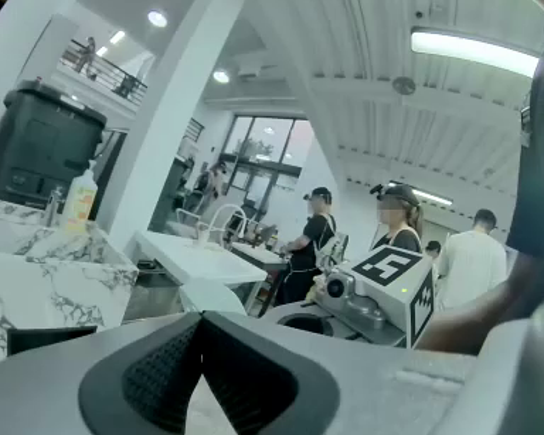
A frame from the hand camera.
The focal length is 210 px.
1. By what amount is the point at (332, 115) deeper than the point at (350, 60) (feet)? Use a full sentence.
The camera's distance to the point at (332, 115) is greater than its distance to the point at (350, 60) by 3.6 feet.
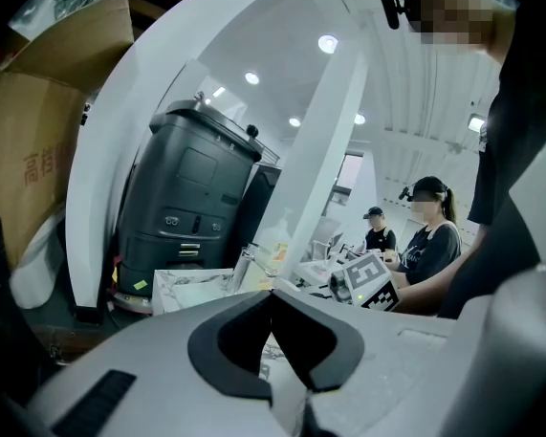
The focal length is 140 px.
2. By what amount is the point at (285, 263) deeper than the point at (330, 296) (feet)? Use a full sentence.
The camera's distance to the point at (285, 263) is greater than its distance to the point at (330, 296) by 1.7 feet.
